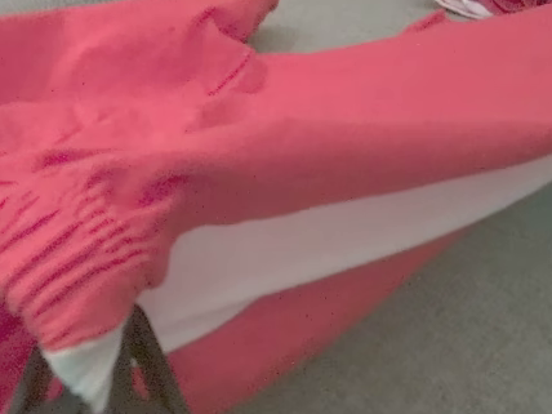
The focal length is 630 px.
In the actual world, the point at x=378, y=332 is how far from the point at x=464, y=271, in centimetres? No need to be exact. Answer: Around 4 cm.
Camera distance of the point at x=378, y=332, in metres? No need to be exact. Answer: Around 0.18 m.
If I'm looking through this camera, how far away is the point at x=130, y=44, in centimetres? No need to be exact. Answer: Around 26 cm.
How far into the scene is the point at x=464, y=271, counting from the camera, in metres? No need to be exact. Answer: Around 0.21 m.
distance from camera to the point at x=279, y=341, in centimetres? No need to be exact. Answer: Around 15 cm.
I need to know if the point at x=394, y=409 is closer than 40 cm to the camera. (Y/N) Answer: Y.
